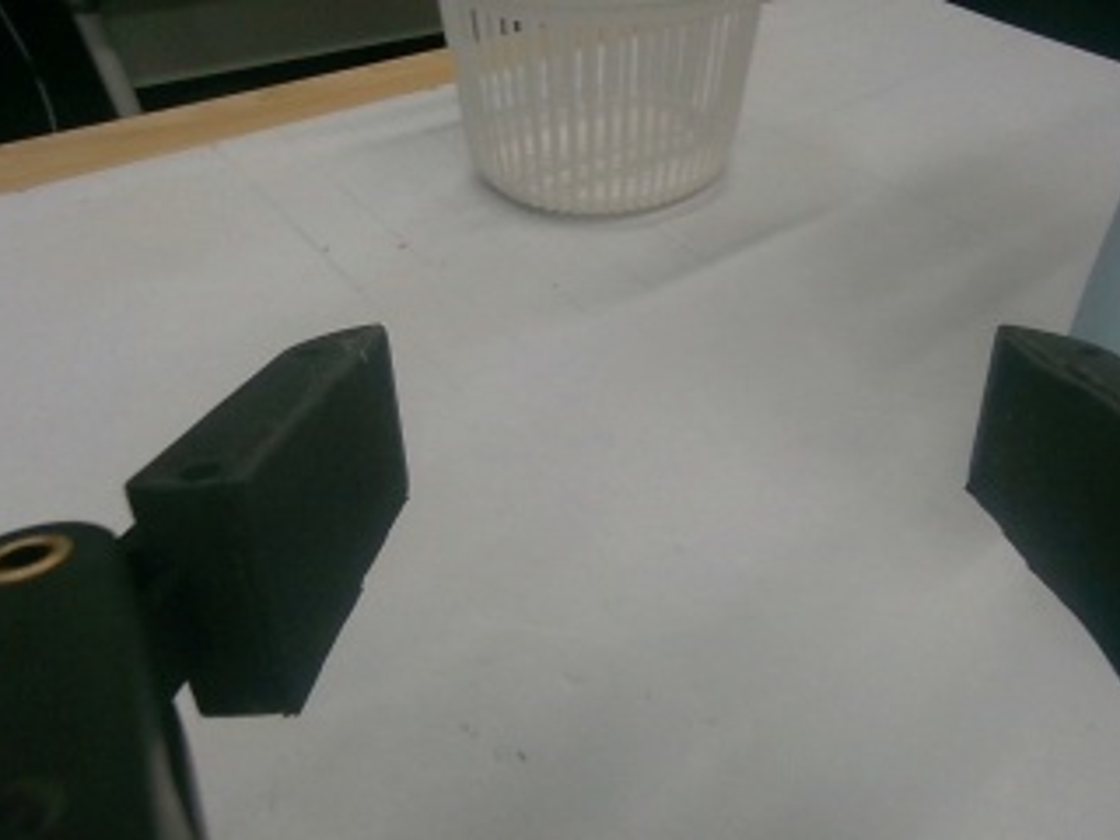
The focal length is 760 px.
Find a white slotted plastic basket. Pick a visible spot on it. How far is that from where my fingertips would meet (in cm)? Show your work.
Where the fingertips would meet: pixel (685, 387), depth ≈ 10.8 cm
White slotted plastic basket: pixel (603, 78), depth ≈ 28.8 cm
Ahead = object depth − fingertip depth = 28.8 − 10.8 = 18.0 cm
Right of the fingertips ≈ -2.3 cm
Down from the fingertips ≈ -12.5 cm
Distance = √(ahead² + right² + down²) = √(18.0² + (-2.3)² + (-12.5)²) = 22.0 cm
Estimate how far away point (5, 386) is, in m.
0.240
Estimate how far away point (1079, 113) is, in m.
0.463
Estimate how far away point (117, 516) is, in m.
0.209
